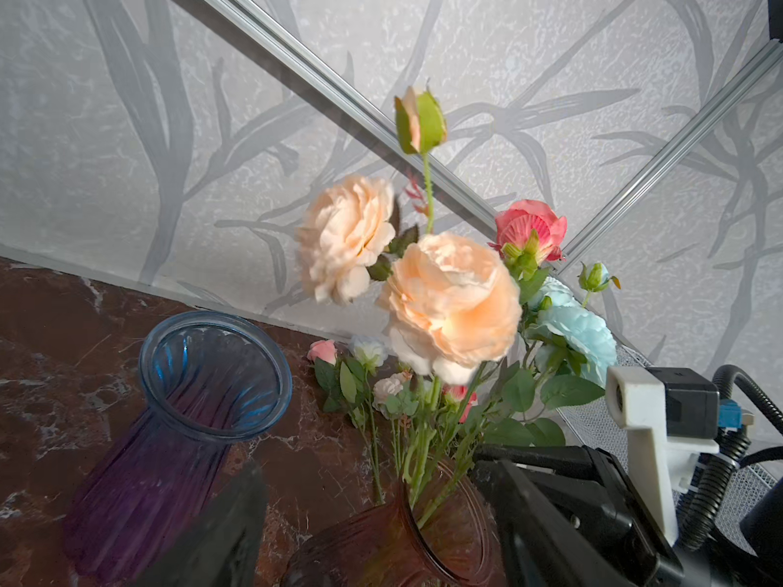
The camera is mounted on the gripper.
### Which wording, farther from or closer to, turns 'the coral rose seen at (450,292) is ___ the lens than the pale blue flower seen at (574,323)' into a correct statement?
Closer to

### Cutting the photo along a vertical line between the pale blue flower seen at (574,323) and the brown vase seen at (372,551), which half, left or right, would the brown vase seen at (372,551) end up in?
Left

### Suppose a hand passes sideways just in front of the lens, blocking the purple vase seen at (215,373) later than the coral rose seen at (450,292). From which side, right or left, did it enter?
Right

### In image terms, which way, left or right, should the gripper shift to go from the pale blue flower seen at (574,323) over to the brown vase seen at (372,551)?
Left

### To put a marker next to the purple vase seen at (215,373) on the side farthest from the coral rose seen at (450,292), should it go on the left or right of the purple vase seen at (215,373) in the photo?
Left

